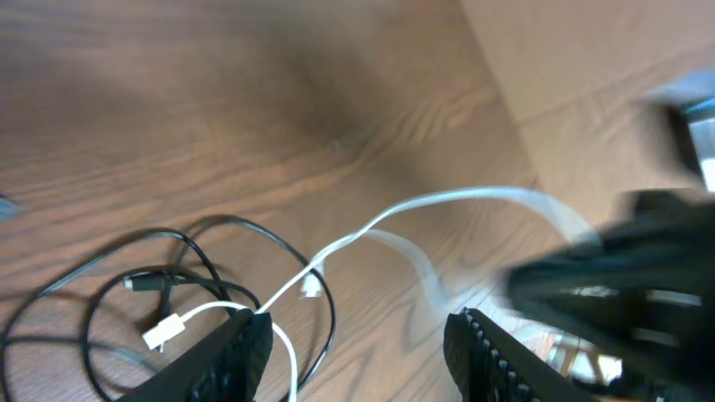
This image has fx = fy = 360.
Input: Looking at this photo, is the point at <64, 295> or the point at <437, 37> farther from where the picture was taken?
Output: The point at <437, 37>
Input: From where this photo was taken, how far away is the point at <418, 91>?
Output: 59.3 cm
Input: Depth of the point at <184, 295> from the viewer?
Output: 29.4 cm
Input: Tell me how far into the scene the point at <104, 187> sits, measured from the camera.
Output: 27.6 cm
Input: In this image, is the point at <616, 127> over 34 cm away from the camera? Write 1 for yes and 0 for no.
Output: 1
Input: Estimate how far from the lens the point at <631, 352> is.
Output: 15.9 cm
